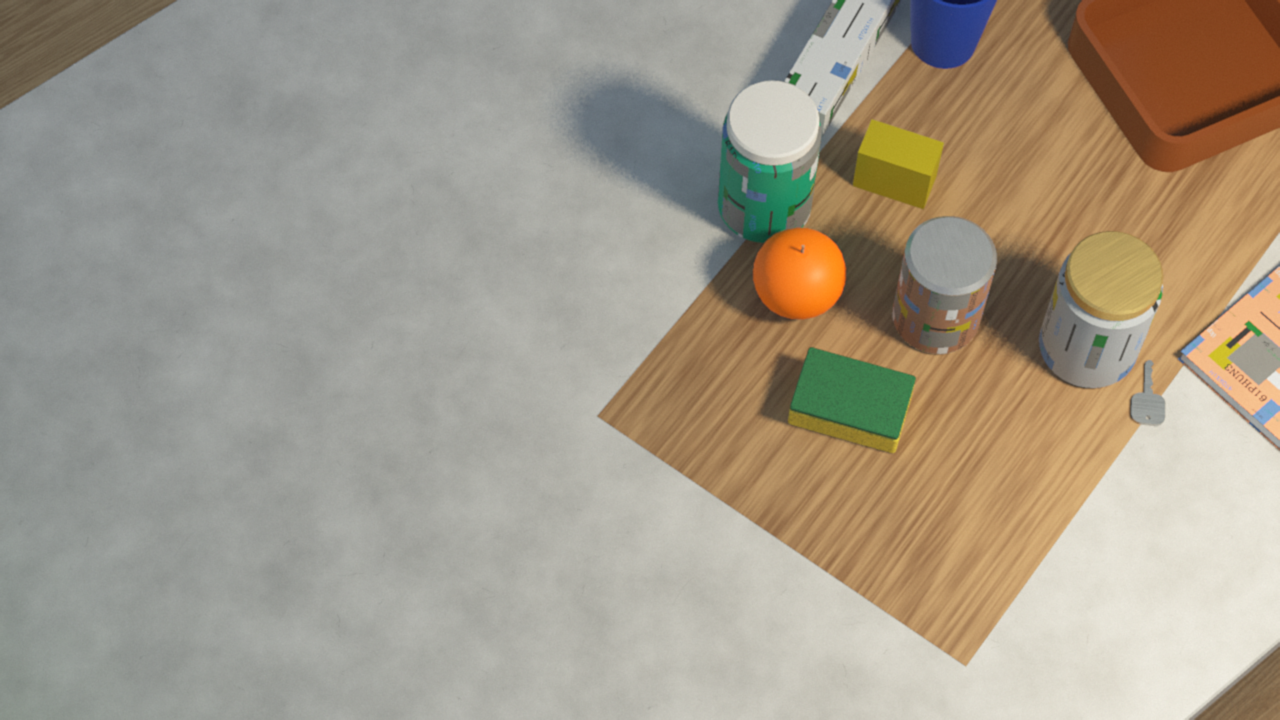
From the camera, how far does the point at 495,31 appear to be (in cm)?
214.3

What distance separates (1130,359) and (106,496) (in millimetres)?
844

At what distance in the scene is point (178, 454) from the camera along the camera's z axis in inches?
76.66

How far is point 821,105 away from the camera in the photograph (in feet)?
6.768

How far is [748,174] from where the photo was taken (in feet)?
6.386

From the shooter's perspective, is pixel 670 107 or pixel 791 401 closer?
pixel 791 401

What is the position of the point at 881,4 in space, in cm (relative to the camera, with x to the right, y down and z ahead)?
(21.5, -31.6, 211.3)

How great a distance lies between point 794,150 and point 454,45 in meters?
0.379

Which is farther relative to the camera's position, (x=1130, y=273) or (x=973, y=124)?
(x=973, y=124)

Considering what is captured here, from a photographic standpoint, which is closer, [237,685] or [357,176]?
[237,685]

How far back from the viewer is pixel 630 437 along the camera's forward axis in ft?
6.419

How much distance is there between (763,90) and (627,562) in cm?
40.2

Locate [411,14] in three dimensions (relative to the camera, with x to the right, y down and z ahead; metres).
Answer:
(-0.207, -0.313, 2.151)

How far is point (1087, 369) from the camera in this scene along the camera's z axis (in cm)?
194.7

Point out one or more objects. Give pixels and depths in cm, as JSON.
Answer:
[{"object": "sponge", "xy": [851, 399], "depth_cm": 193.8}, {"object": "jar", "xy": [768, 160], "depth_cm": 192.5}]

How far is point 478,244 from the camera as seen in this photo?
2.041 metres

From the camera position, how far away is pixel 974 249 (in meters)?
1.914

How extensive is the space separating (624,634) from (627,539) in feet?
0.267
